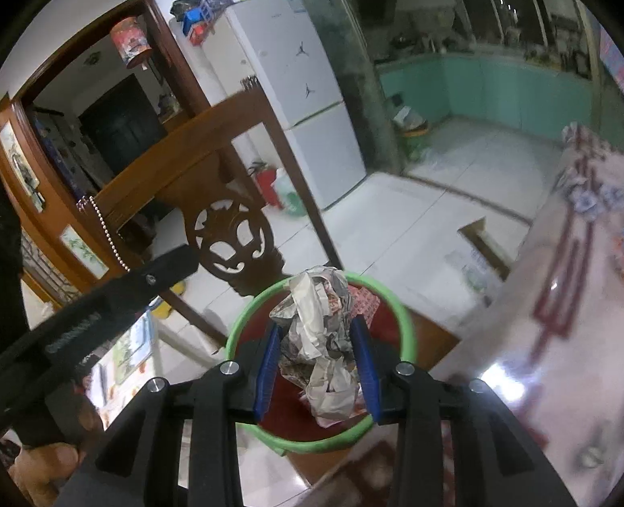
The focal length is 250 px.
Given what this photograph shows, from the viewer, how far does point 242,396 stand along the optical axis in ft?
0.22

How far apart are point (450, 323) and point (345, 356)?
0.93 metres

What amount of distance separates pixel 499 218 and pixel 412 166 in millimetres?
801

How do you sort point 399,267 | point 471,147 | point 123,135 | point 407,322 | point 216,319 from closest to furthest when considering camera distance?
point 407,322 → point 216,319 → point 399,267 → point 471,147 → point 123,135

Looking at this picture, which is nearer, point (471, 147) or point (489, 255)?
point (489, 255)

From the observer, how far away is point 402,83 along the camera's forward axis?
1.54 metres

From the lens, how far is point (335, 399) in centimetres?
10.6

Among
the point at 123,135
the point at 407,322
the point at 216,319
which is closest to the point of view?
the point at 407,322

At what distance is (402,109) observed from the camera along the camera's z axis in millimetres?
1511

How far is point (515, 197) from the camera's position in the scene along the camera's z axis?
1.11 meters

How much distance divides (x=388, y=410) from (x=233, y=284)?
0.49 m

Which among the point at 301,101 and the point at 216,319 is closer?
the point at 216,319

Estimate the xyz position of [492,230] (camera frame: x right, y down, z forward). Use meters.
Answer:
(0.930, -0.125, 1.034)

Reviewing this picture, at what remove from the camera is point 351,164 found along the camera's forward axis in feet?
5.33

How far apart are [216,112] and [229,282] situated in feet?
1.14

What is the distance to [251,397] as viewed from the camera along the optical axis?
66 millimetres

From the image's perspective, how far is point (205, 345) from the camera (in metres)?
0.53

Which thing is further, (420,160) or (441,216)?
(420,160)

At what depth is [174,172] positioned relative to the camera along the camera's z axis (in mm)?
384

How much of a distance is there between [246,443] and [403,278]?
1036mm

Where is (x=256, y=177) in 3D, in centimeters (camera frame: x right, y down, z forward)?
(-42.6, -58.5, 180.8)

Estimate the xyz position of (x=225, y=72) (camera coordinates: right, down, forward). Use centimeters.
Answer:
(-55.1, -115.9, 119.7)

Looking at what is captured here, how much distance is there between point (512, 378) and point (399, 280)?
3.291ft
